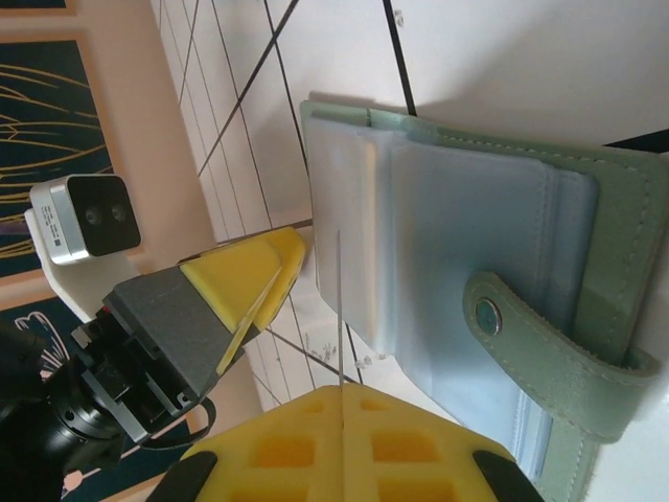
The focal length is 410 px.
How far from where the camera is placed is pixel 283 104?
0.232m

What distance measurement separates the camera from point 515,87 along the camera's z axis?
0.098 metres

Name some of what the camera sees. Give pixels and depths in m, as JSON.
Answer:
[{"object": "snap strap", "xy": [544, 345], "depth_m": 0.093}]

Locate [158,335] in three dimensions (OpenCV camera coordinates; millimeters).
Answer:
(-74, 34, 174)

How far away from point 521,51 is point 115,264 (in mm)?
218

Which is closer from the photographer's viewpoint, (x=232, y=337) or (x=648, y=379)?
(x=648, y=379)

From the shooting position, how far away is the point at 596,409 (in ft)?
0.286

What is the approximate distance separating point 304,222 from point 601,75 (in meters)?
0.187

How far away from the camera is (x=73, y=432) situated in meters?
0.220

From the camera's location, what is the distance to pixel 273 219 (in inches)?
12.25

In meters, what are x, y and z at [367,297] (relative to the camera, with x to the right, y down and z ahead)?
(0.014, 0.018, 0.174)

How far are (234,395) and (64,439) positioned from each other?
45.7 centimetres

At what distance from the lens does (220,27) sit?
0.997 feet

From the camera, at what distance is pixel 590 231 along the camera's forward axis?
8.6cm

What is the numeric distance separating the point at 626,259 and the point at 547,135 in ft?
0.107

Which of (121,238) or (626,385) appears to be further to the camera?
(121,238)

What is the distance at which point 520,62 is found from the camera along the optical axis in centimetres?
9.5

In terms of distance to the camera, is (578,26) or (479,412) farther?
(479,412)
